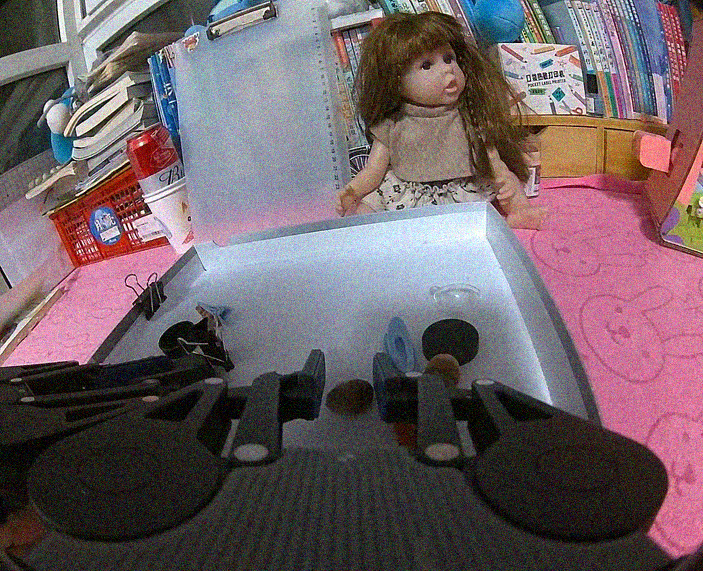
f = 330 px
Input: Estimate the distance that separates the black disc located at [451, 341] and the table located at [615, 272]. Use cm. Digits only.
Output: 15.7
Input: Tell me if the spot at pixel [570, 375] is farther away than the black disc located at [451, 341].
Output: No.
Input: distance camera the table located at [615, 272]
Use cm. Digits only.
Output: 19.1
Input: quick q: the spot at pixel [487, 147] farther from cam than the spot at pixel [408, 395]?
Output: Yes.
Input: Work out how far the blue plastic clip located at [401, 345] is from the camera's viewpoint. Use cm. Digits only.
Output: 17.6
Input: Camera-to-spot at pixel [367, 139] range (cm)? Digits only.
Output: 34.4
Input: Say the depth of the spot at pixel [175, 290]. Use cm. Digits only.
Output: 28.2
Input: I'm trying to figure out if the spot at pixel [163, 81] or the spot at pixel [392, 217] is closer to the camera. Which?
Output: spot at pixel [392, 217]
